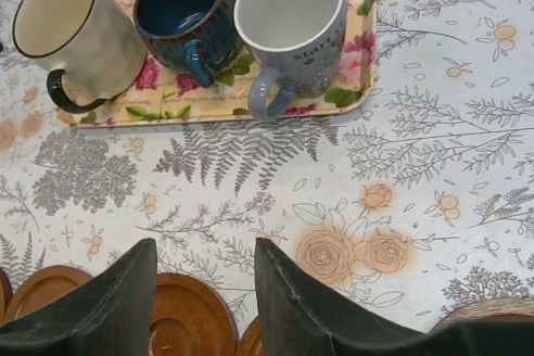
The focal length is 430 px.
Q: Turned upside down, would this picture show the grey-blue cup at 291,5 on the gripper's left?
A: yes
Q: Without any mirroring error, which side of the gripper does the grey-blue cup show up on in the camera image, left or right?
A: right
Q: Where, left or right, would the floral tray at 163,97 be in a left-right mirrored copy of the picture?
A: right
